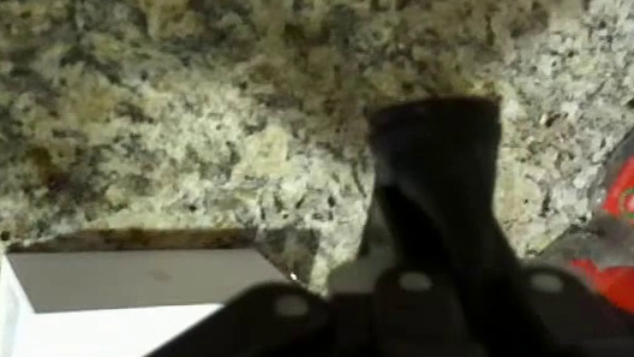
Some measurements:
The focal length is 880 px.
Estimate how far from the lens the surface at (x=281, y=206) is. [mm] A rough figure will do. Approximately 353 mm.
Would you say the surface at (x=127, y=1) is behind the surface at (x=453, y=7), depth-wise, from the camera's view? (yes/no) no
From the camera's point of view, which is nearer: the surface at (x=73, y=82) or the surface at (x=564, y=292)? That would be the surface at (x=564, y=292).
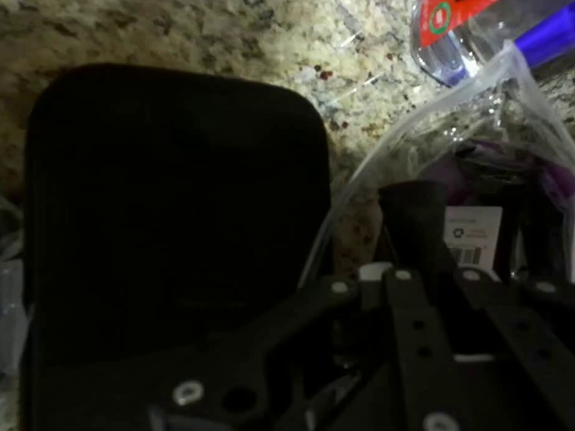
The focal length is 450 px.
Estimate how far from the lens the surface at (x=120, y=38) is. [mm] A rough figure will do. Approximately 195 mm.
Would you say the surface at (x=500, y=357) is behind the surface at (x=535, y=54), depth-wise, from the camera's view? (yes/no) no
From the camera's point of view, which is nearer: the surface at (x=572, y=43) or the surface at (x=39, y=365)? That would be the surface at (x=39, y=365).
